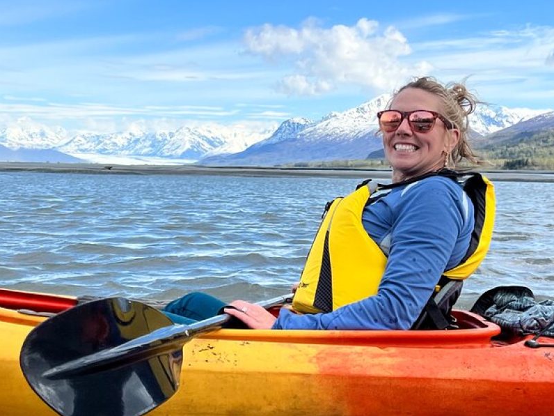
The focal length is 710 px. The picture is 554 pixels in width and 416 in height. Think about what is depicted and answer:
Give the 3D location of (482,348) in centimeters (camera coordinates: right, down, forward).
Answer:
(86, 58, 295)

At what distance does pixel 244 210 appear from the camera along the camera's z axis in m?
17.8

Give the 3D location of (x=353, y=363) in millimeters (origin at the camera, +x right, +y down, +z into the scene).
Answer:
(307, 625, 2841)

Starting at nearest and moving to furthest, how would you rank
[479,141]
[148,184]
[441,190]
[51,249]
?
[441,190] < [479,141] < [51,249] < [148,184]

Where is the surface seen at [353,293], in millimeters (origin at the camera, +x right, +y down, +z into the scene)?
(306, 341, 2834)

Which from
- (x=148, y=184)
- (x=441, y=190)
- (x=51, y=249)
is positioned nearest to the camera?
(x=441, y=190)

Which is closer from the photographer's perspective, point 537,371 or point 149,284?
point 537,371

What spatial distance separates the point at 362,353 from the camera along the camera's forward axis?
112 inches

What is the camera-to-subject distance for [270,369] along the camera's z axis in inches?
111

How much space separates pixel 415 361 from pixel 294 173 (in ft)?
219

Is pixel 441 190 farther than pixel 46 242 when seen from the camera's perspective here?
No

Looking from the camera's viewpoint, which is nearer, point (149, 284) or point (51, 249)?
point (149, 284)

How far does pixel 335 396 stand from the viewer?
285cm

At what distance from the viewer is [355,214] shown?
9.32 ft

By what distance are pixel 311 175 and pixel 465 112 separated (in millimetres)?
60228

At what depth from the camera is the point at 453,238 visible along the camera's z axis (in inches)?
106

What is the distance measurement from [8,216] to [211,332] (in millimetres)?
12839

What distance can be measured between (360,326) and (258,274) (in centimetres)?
533

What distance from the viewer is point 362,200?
289 cm

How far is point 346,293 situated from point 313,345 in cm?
26

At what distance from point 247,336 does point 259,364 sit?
14 cm

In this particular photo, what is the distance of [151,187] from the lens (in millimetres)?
33469

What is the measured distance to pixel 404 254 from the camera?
2633mm
